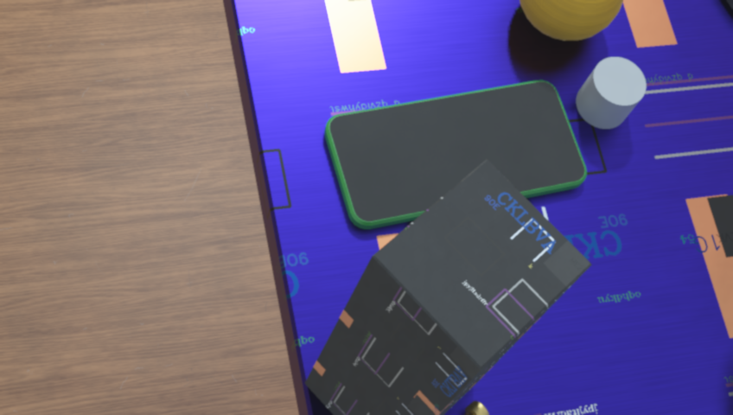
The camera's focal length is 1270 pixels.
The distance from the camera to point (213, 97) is 162 cm.
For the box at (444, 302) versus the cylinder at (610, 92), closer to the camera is the box.
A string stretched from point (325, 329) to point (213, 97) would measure 97 cm.
